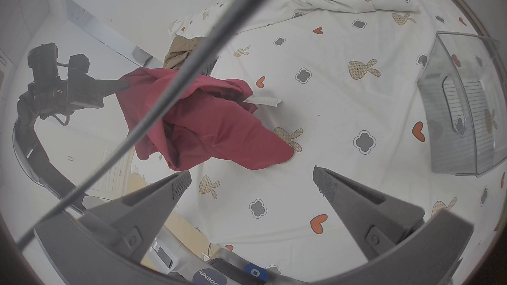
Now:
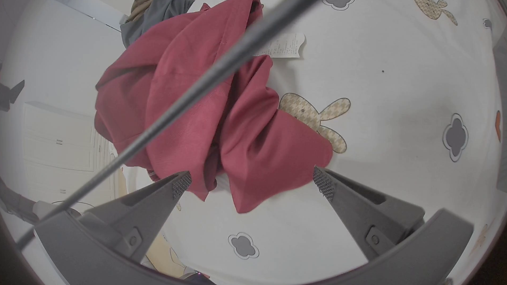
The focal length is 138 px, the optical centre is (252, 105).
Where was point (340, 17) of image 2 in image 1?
[302, 88]
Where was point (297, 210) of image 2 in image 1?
[283, 180]
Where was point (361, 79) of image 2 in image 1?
[308, 119]
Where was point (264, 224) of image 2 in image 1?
[268, 191]
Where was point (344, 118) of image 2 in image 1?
[300, 137]
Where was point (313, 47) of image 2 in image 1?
[288, 105]
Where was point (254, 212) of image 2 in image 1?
[263, 185]
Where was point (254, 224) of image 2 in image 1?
[263, 192]
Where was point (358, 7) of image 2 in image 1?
[312, 81]
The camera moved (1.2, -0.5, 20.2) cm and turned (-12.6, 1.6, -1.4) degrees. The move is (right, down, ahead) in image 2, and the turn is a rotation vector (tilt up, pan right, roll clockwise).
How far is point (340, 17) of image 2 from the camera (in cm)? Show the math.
Match in image 1: (302, 88)
Lens distortion: too large to triangulate
Depth by eye ≈ 14.3 cm
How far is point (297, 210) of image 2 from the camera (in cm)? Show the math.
Match in image 1: (283, 180)
Lens distortion: too large to triangulate
Depth by eye ≈ 12.0 cm
